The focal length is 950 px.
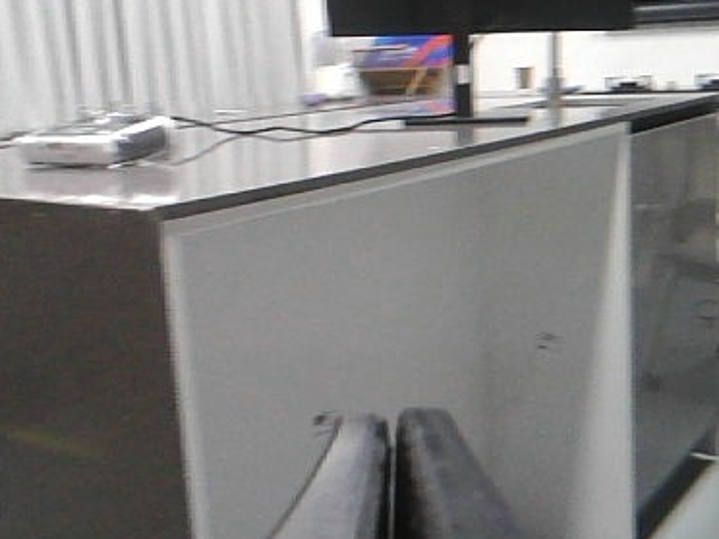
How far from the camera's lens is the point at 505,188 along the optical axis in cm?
193.0

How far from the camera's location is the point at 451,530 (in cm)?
8.9

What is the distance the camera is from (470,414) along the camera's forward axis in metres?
2.009

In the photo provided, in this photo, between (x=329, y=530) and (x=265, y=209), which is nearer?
(x=329, y=530)

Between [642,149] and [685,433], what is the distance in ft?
2.463

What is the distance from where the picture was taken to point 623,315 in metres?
1.849

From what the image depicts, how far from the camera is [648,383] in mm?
1982

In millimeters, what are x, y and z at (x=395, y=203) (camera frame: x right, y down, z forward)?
(55, -102, 1464)

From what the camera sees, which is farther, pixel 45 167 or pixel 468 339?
pixel 468 339

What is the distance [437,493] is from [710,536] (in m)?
2.158

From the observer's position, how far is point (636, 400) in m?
1.913

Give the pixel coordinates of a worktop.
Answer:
(275, 161)

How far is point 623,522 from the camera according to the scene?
6.402 ft

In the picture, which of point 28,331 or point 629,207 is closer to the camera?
point 28,331

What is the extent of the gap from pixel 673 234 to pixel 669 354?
0.265 m

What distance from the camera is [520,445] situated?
205.2 cm

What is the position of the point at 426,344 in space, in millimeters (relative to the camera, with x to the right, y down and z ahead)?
(116, 131, 1667)

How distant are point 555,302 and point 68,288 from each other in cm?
119.1
